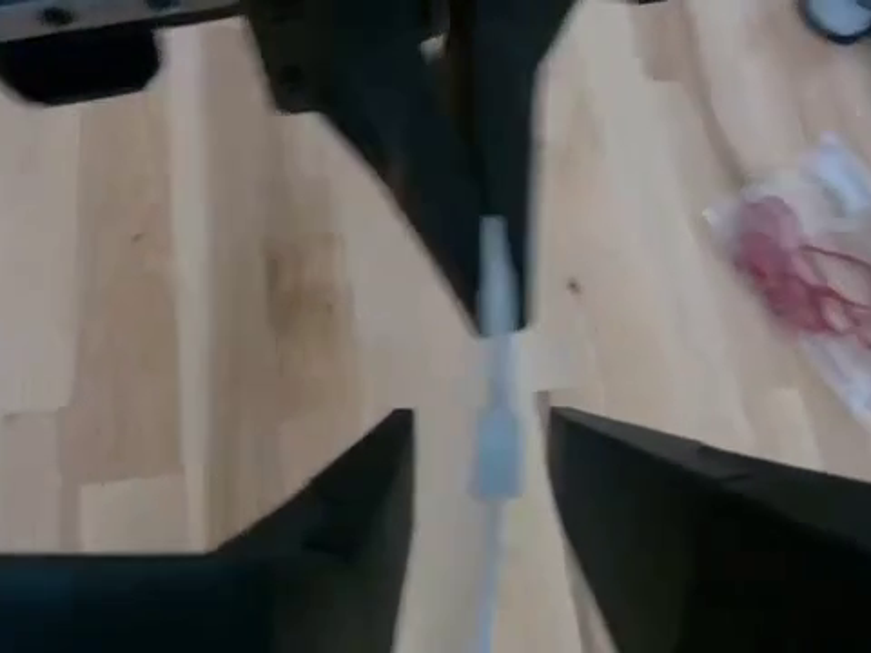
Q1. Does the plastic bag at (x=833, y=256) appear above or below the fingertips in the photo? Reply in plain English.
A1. The plastic bag at (x=833, y=256) appears above the fingertips in the photo.

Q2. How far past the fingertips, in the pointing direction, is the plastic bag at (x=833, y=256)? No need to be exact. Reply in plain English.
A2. The forward offset of the plastic bag at (x=833, y=256) from the gripper's fingertips along the gripper's pointing direction is 11 inches.

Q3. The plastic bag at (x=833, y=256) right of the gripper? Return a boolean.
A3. True

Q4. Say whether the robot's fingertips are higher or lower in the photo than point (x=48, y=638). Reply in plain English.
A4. The robot's fingertips are higher in the photo.

